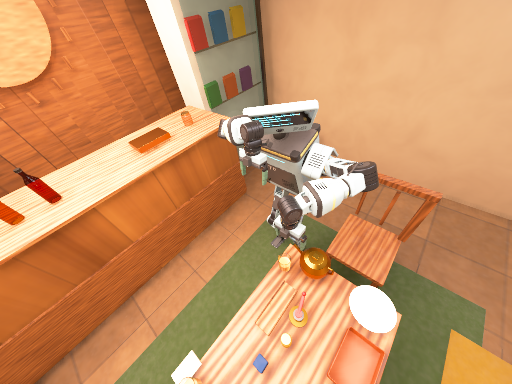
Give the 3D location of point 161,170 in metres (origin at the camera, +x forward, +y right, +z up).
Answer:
(1.599, -0.776, 0.177)

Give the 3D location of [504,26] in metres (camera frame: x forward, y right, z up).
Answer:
(1.323, 1.688, 1.124)

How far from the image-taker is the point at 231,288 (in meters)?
1.828

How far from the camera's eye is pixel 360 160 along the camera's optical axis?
8.596 feet

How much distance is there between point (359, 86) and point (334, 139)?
716 millimetres

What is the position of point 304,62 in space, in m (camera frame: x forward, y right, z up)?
(2.318, 0.577, 1.542)

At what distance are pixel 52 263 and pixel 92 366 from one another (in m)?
0.970

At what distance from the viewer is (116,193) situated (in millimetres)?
1409

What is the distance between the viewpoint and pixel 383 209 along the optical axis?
222.5cm

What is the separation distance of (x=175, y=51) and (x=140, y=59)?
715mm

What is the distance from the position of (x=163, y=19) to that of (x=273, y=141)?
1.754m

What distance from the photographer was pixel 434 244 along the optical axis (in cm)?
188.2

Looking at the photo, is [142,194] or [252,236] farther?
[252,236]

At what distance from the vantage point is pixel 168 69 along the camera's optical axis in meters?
2.597

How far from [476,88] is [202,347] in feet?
9.922

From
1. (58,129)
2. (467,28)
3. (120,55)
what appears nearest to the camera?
(467,28)

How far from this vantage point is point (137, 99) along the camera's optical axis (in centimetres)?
246.9

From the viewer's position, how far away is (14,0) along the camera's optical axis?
5.023 feet

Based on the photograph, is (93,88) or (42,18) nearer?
(42,18)

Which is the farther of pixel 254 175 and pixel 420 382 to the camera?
pixel 254 175

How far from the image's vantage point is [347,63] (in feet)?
6.698

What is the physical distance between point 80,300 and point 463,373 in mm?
2744

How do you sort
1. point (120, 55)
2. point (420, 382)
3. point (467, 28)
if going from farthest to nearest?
point (120, 55) > point (467, 28) > point (420, 382)
